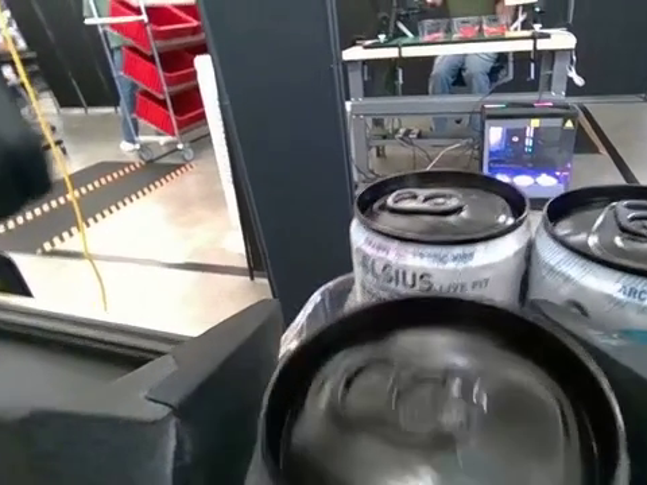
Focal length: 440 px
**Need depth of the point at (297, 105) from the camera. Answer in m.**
1.312 m

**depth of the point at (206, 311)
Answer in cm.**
182.2 cm

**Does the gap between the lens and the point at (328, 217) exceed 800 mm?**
yes

